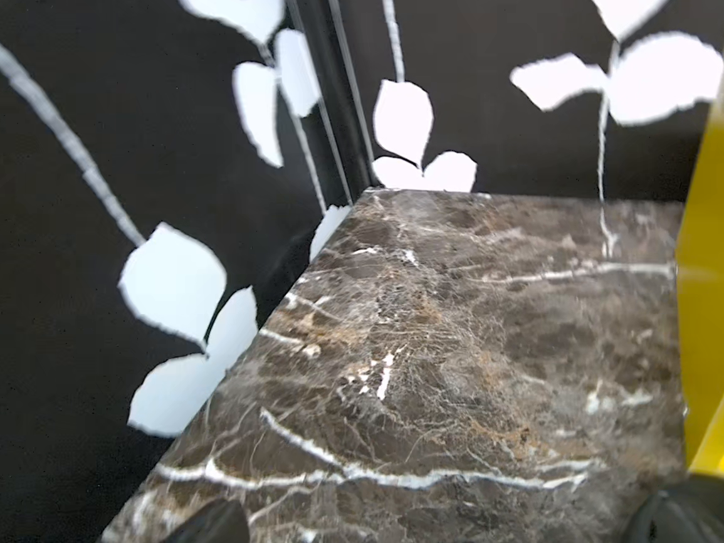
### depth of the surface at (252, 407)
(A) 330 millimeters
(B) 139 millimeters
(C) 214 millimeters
A

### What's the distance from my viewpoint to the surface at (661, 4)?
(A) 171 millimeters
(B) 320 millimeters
B

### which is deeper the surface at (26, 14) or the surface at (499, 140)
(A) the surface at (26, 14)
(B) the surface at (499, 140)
B

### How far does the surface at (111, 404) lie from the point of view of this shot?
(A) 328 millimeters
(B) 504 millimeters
A

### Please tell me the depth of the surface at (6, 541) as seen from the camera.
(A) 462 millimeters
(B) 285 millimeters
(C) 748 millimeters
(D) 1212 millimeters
B

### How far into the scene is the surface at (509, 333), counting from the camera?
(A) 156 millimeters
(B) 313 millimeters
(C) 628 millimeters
B

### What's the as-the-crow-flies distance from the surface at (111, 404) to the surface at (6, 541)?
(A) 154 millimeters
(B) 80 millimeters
B

